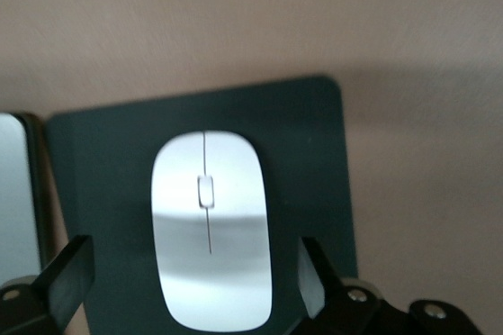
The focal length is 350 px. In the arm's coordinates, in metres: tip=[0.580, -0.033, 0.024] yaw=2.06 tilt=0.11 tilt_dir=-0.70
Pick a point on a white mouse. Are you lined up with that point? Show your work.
White mouse: at (211, 220)
Spot straight below the gripper: (198, 247)
Offset right in the picture: about 0.007 m
Offset up in the picture: about 0.015 m
Picture right, in the arm's axes = (cos(yaw), sin(yaw)) = (cos(2.06), sin(2.06)) = (-0.470, 0.883)
Picture up, in the arm's axes = (-sin(yaw), cos(yaw)) = (-0.883, -0.470)
Move = offset right * picture right + offset up * picture up = 0.007 * (-0.470, 0.883) + 0.015 * (-0.883, -0.470) = (-0.017, -0.001) m
Target = tip + move = (0.580, -0.033) + (-0.017, -0.001) = (0.563, -0.034) m
Distance to move = sqrt((-0.017)^2 + (-0.001)^2) = 0.017 m
Lined up (within 0.02 m)? 0.017 < 0.02, so yes
